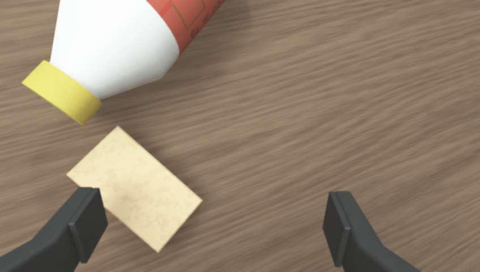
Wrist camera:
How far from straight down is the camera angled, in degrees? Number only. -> 17
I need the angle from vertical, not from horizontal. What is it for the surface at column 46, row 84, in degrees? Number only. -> 84
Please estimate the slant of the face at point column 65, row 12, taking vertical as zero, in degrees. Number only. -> 42
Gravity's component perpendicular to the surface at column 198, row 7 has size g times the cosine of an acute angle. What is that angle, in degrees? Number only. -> 59
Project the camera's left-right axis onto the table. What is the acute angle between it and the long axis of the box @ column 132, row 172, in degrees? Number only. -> 41
